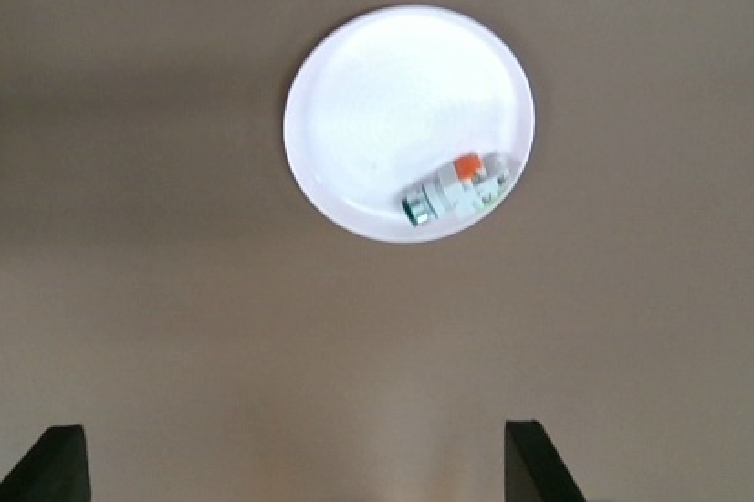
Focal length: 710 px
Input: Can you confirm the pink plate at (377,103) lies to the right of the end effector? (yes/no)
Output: yes
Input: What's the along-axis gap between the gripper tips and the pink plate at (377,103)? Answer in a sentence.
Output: The axial distance from the jaws to the pink plate at (377,103) is 373 mm.
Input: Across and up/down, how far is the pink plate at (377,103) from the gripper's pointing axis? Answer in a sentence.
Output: It's 39 mm to the right and 73 mm up in the gripper's frame.
